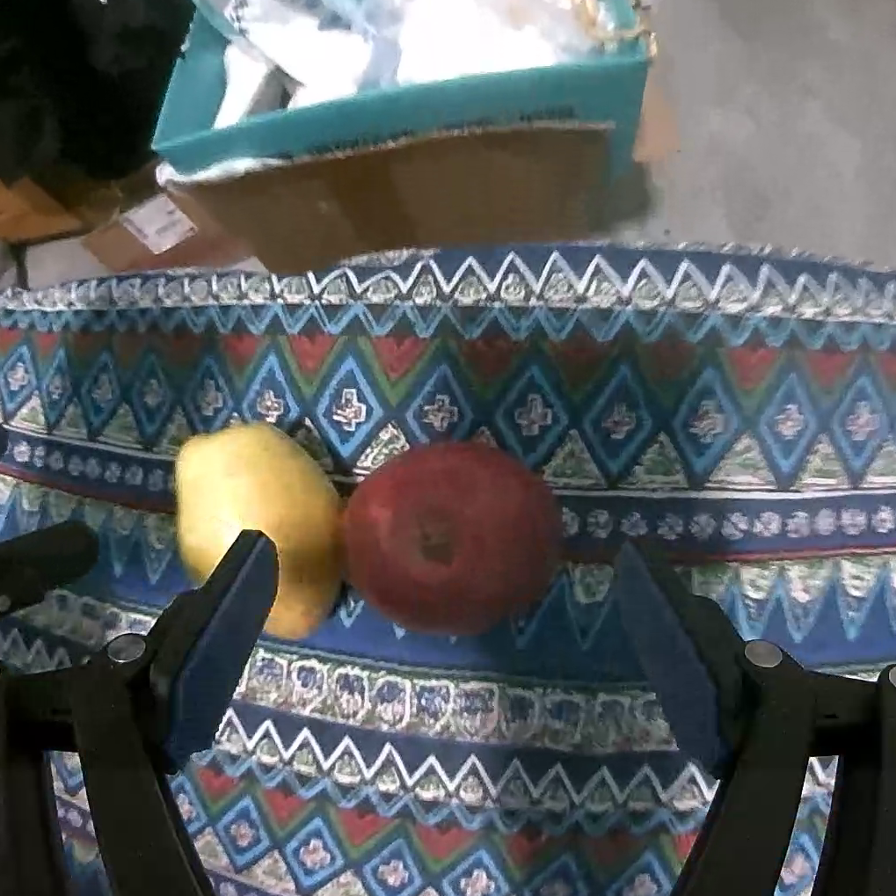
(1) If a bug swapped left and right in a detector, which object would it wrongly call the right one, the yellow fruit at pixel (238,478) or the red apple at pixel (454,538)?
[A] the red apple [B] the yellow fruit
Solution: B
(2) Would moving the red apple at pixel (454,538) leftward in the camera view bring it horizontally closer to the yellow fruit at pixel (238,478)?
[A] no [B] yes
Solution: B
